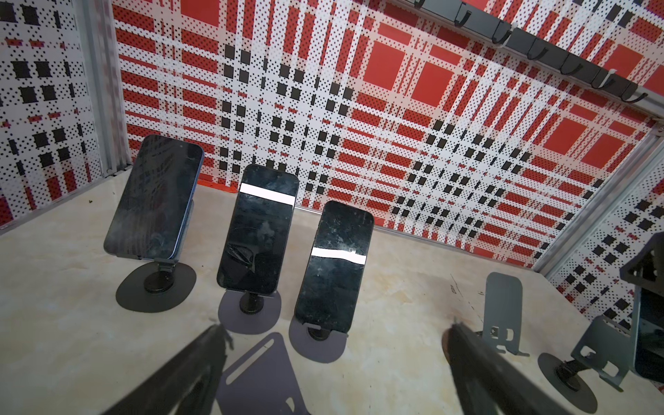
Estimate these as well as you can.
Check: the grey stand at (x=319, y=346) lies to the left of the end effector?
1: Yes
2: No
1

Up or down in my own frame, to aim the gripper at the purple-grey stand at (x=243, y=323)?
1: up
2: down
2

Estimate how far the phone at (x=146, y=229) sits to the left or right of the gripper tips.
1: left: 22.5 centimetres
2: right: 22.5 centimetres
1

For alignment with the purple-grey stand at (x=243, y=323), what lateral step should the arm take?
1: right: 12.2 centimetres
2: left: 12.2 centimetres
2

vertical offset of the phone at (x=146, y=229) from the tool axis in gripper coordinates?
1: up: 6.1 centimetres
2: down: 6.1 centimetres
2

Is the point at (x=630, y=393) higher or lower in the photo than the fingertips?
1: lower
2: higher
1

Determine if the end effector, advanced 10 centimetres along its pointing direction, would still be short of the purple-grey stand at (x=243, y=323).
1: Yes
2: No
1

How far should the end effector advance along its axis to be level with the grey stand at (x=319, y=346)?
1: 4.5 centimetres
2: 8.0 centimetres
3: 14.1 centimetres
3

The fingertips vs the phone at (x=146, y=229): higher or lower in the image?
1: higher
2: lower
2

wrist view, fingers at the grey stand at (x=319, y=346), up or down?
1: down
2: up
1

